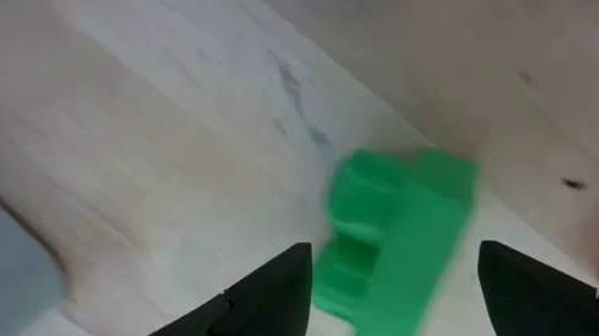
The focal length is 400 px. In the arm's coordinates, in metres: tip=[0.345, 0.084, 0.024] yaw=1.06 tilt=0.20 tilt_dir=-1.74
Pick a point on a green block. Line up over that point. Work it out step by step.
Green block: at (404, 255)
Where the gripper would land: (395, 243)
Error right in the picture ≈ 0.002 m
Error up in the picture ≈ -0.004 m
Picture right, in the arm's axes = (cos(yaw), sin(yaw)) = (cos(1.06), sin(1.06)) = (0.489, 0.872)
Picture up, in the arm's axes = (-sin(yaw), cos(yaw)) = (-0.872, 0.489)
Move = error right × picture right + error up × picture up = 0.002 × (0.489, 0.872) + (-0.004) × (-0.872, 0.489) = (0.004, 0.000) m
Goal = tip + move = (0.345, 0.084) + (0.004, 0.000) = (0.349, 0.084) m
Distance to move = √(0.004² + 0.000²) = 0.004 m
Lined up before the move (within 0.02 m)? 0.004 < 0.02, so yes
